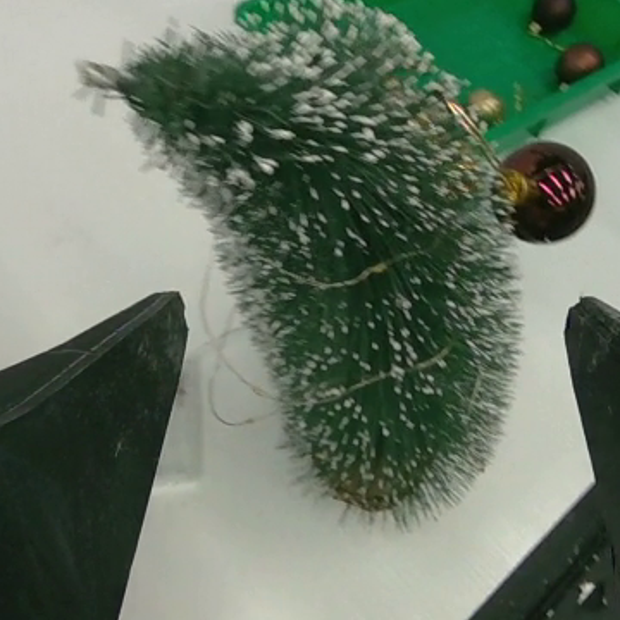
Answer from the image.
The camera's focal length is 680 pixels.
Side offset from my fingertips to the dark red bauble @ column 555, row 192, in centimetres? Right 6.3 cm.
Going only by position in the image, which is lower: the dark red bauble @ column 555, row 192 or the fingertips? The fingertips.
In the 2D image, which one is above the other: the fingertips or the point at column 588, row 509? The fingertips.
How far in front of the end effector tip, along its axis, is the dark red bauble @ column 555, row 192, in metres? About 0.078 m.
